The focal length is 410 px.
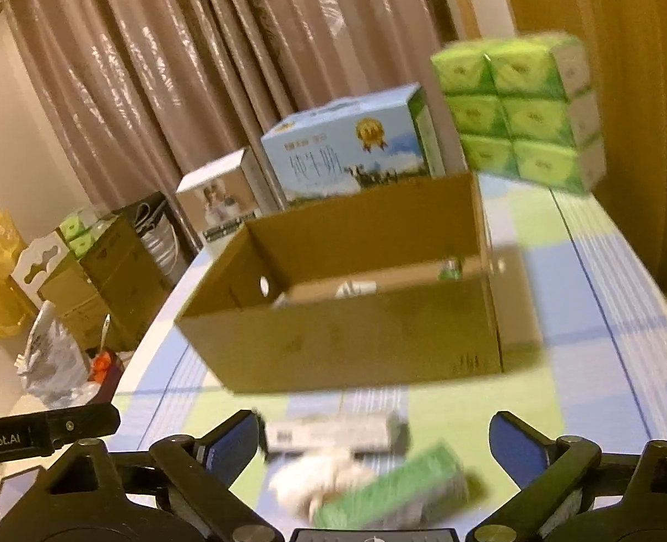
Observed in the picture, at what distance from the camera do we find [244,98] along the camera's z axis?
1.506 m

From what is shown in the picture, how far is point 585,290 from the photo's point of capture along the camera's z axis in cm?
41.8

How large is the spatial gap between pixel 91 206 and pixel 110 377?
73.7 centimetres

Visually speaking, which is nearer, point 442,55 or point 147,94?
point 442,55

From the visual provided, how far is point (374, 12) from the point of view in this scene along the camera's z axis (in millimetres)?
1308

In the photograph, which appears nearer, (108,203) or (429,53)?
(429,53)

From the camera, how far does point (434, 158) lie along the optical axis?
0.673 metres

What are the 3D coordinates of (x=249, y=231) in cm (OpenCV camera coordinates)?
(-12.4, -5.9, 59.9)

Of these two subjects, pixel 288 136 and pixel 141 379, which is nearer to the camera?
pixel 141 379

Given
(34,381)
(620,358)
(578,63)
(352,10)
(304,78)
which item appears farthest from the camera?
(304,78)

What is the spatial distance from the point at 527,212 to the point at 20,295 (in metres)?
1.688

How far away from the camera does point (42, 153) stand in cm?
172.0

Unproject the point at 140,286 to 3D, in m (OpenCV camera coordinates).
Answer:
(-0.734, 0.041, 1.448)

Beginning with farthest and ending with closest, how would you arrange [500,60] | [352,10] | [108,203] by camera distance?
[108,203], [352,10], [500,60]

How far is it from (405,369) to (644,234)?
74.7 centimetres

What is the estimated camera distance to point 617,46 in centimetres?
54.4

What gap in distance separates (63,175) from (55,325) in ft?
3.678

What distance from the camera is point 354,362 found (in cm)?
40.4

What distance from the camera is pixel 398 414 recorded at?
1.167 ft

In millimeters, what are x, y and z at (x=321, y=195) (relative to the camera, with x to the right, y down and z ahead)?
(-23, -137, 739)

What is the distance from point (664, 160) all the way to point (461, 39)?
0.841m

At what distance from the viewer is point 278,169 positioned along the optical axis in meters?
0.736

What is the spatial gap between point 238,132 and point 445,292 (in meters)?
1.501
